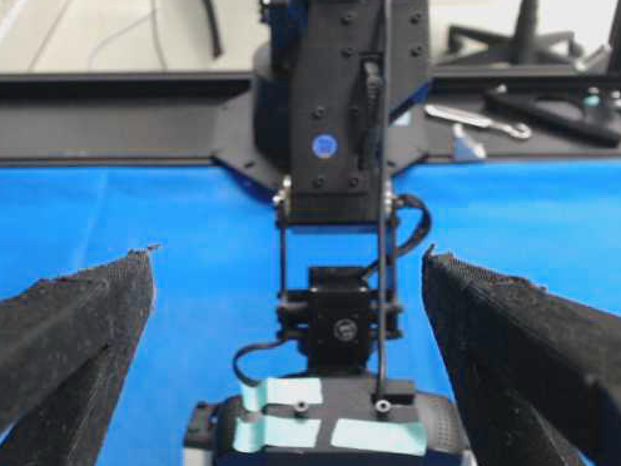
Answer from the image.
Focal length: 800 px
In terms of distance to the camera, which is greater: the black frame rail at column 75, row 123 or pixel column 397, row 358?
black frame rail at column 75, row 123

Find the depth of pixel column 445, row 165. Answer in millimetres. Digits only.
760

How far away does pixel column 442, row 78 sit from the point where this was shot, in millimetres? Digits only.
897

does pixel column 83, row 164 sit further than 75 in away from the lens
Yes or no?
No.

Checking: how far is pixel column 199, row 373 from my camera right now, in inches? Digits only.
21.8

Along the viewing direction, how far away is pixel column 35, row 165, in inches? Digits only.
30.4

